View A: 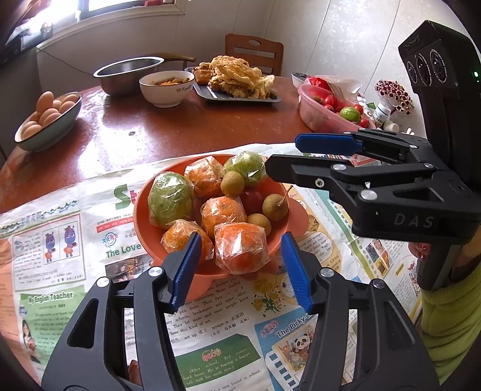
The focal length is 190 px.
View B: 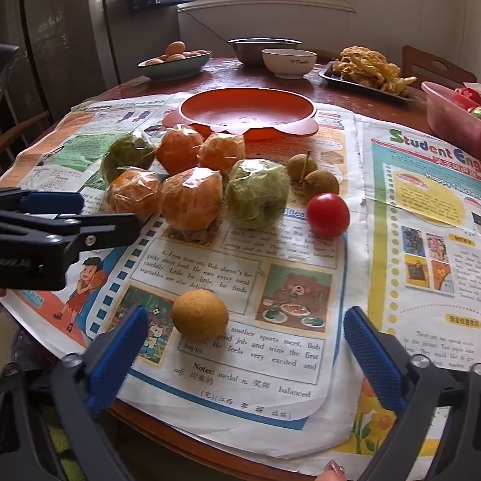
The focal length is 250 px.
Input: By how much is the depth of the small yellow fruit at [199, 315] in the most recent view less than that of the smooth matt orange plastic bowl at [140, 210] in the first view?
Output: 1.7in.
